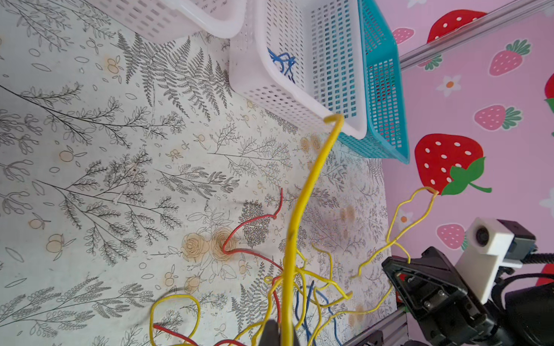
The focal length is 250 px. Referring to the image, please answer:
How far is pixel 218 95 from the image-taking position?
0.349 metres

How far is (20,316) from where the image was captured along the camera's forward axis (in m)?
0.176

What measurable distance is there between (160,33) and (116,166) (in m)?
0.132

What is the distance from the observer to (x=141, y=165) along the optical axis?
258mm

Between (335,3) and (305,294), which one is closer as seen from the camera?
(305,294)

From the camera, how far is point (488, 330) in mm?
265

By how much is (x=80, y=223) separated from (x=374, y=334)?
0.601 m

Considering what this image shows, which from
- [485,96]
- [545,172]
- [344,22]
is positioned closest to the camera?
[344,22]

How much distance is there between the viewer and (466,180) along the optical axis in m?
0.688

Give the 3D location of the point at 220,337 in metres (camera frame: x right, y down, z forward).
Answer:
(-0.066, 0.181, 0.284)

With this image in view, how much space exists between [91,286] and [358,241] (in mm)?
516

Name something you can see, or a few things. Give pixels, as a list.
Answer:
- yellow wire (303, 196)

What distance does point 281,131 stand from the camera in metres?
0.439

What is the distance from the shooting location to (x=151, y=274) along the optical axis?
245mm

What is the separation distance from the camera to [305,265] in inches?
16.57

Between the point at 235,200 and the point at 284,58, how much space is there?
27.7 centimetres

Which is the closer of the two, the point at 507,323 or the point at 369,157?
the point at 507,323

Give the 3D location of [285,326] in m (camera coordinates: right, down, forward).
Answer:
(0.003, 0.047, 0.079)
